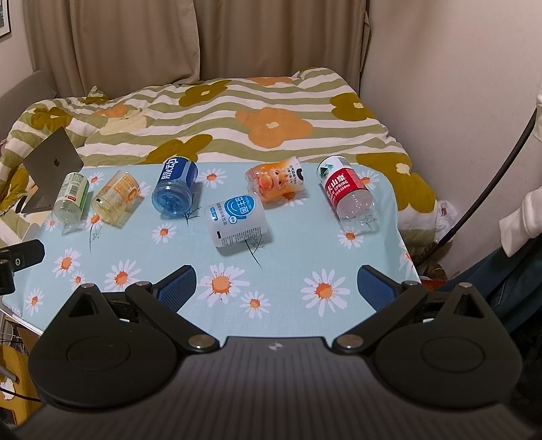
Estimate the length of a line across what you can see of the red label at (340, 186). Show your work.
Real size ≈ 5.6 cm
Endpoints: (327, 195), (358, 176)
Size in pixels = √((358 - 327)² + (195 - 176)²) = 36 px
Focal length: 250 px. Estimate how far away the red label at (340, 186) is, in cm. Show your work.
Depth = focal length × real size / size in pixels = 250 × 5.6 / 36 = 38.9 cm
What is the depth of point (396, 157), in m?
0.62
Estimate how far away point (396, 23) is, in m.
0.81
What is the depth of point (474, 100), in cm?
53.6
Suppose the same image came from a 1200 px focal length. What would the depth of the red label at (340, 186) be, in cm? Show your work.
Depth = focal length × real size / size in pixels = 1200 × 5.6 / 36 = 186.7 cm
